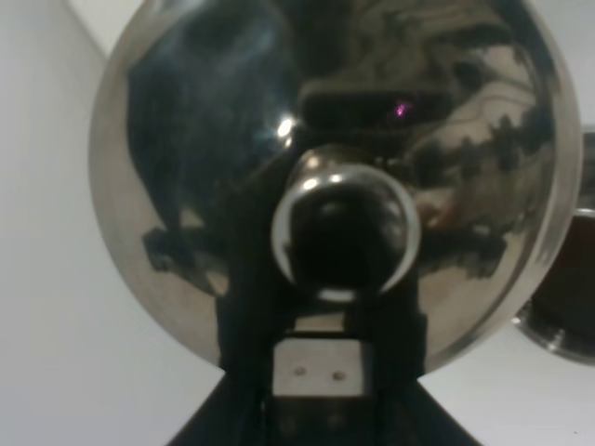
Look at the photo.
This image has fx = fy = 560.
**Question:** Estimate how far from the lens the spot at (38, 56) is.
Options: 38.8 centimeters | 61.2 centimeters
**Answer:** 38.8 centimeters

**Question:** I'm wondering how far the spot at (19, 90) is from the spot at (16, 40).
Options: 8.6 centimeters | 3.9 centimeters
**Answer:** 3.9 centimeters

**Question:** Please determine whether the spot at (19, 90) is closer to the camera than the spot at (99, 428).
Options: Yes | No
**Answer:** No

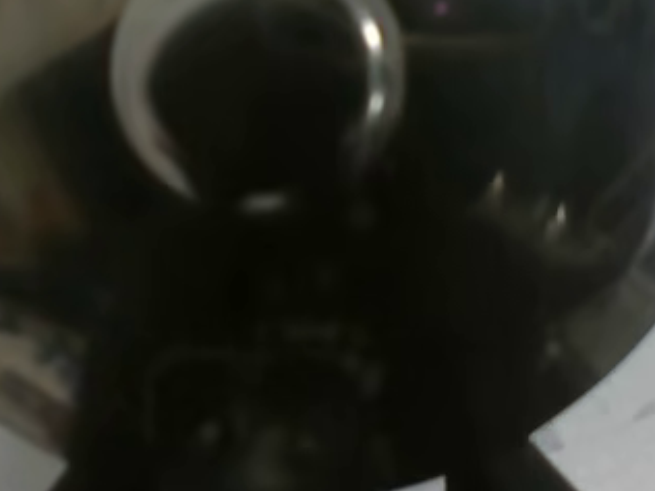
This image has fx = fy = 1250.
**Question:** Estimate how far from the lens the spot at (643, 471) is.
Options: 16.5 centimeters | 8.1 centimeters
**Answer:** 16.5 centimeters

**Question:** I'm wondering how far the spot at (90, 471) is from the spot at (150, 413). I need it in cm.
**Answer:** 0.9 centimeters.

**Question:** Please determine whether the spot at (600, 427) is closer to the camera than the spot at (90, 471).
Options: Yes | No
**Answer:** No

